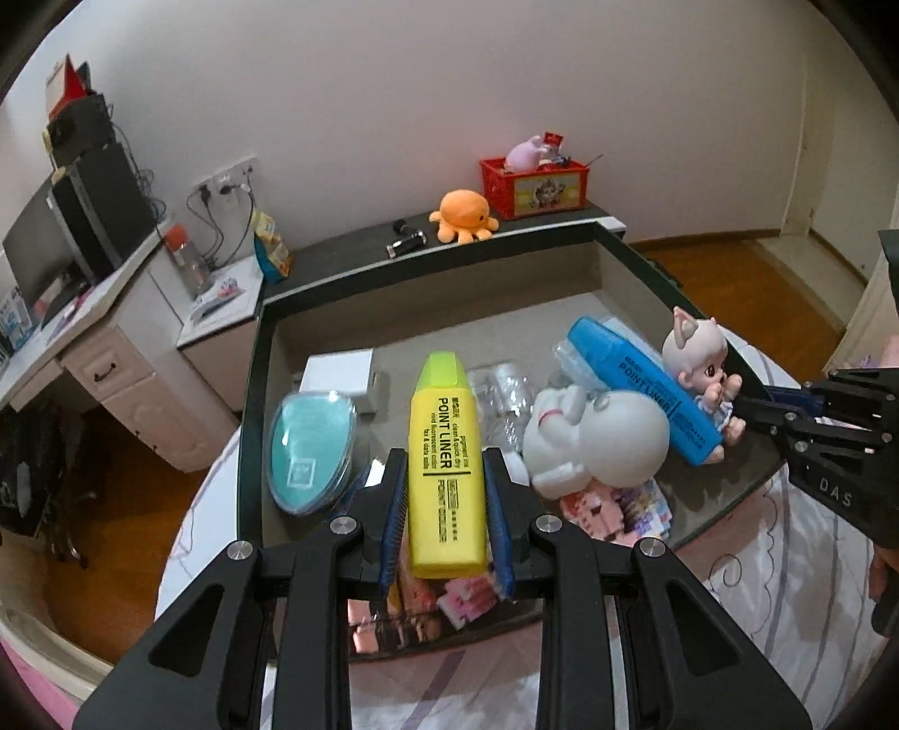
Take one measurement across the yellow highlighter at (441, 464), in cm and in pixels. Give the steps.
Real span ≈ 2.3 cm
Edge pixels: (408, 466), (481, 463)
Span in the image = √((481 − 408)² + (466 − 463)²) = 73 px
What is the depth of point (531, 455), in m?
0.152
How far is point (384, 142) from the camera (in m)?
0.932
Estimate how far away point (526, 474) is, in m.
0.152
